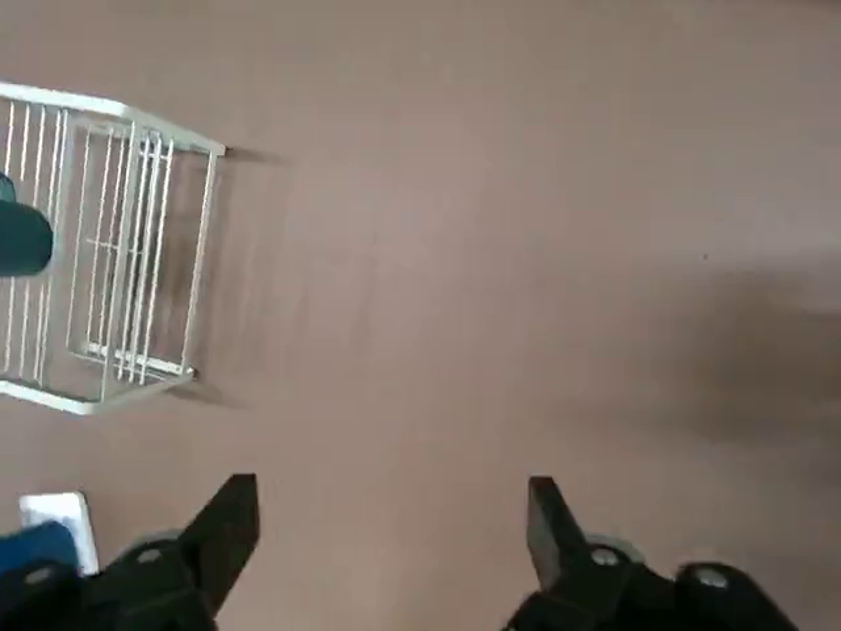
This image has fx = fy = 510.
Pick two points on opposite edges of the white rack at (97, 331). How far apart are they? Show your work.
Real size ≈ 31.1 cm
Edges: (72, 411), (114, 101)
Apparent size = √((114 - 72)² + (411 - 101)²) = 313 px
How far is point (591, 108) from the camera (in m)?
0.572
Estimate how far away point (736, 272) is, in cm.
55.8
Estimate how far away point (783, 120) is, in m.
0.537
